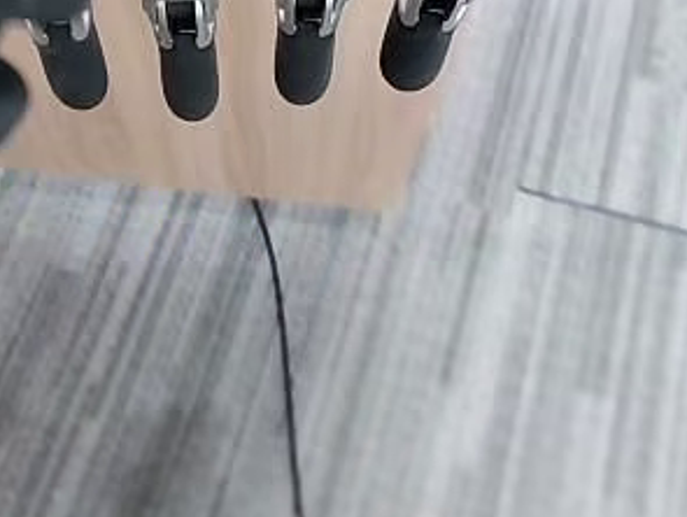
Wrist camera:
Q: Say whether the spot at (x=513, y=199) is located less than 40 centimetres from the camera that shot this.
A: no
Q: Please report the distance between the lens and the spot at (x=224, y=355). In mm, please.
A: It's about 636 millimetres away.
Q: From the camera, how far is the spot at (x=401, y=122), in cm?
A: The depth is 52.5 centimetres.
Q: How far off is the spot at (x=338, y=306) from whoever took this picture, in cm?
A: 67.0 centimetres or so.
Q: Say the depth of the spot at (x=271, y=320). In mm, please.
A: About 655 millimetres.
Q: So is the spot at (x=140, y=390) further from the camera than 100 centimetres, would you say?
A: no
